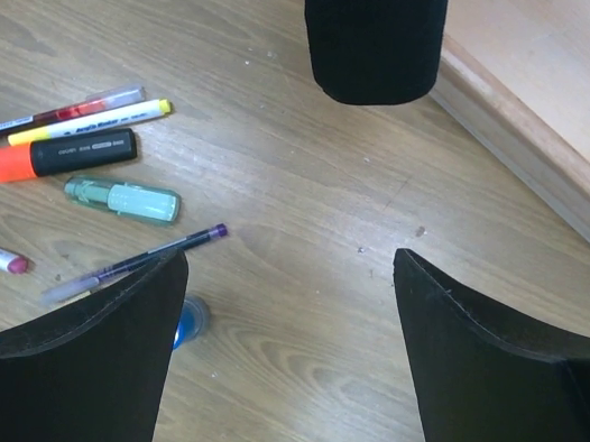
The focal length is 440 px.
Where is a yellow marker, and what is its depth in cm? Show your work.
Pixel: (125, 116)
Endpoints: (10, 144), (170, 105)
Size in the image = sqrt((170 - 10)^2 + (144 - 105)^2) = 165 px
Physical size ≈ 12.4 cm
Distance = focal length * physical size / size in the image = 440 * 12.4 / 165 = 33.1 cm
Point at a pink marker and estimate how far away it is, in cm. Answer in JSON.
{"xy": [9, 261], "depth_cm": 31.6}
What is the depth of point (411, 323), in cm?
12.9
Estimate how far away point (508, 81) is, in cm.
34.1
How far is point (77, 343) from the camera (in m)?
0.08
